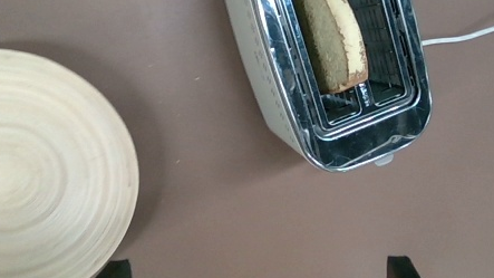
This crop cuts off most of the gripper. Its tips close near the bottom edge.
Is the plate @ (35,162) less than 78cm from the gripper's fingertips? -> Yes
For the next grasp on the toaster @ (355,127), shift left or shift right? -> Going by the photo, right.
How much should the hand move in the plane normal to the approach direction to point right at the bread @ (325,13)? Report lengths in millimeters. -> The gripper should go 44mm right and 116mm up.
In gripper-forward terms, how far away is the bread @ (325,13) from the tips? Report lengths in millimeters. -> 227mm more.
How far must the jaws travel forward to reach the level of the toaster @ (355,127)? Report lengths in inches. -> Something like 10in.
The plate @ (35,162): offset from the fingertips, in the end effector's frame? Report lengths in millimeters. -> Go 276mm left, 40mm down and 325mm forward.
